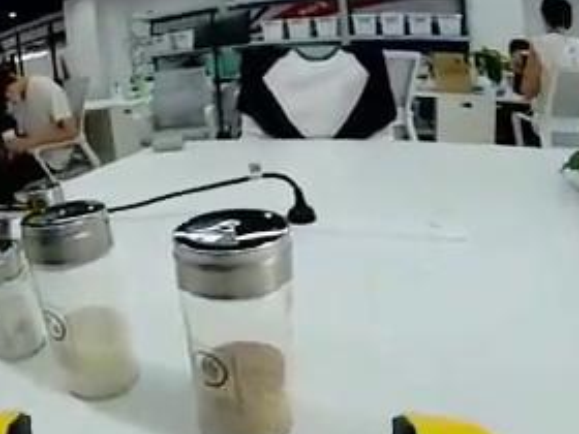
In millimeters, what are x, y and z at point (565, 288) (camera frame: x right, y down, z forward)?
(266, 64, 351)

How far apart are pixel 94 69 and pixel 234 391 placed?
20.056ft

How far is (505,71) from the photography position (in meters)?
2.612

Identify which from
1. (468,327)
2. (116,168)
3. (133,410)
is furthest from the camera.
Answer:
(116,168)

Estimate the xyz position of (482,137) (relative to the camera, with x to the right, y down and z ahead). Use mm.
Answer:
(1213, -486, 2498)

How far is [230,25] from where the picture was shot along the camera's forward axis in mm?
3644

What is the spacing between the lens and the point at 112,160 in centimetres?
322.0

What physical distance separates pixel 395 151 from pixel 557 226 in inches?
18.74

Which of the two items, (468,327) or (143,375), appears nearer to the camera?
(143,375)

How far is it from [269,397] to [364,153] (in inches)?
30.11

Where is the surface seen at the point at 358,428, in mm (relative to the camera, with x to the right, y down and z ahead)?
(43, 118, 225)

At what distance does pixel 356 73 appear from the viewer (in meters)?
1.256

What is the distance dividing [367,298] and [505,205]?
334 mm

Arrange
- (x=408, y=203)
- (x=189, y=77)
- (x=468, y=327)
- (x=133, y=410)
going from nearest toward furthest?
(x=133, y=410) → (x=468, y=327) → (x=408, y=203) → (x=189, y=77)

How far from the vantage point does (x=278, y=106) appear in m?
1.259

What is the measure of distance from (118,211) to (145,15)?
5.489m

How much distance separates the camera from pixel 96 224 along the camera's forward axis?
8.71 inches

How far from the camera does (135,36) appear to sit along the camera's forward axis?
5.277m

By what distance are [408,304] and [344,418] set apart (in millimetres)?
140

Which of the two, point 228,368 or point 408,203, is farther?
point 408,203

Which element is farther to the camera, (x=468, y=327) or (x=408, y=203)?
(x=408, y=203)

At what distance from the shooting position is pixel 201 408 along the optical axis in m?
0.209

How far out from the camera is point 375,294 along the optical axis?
368 millimetres
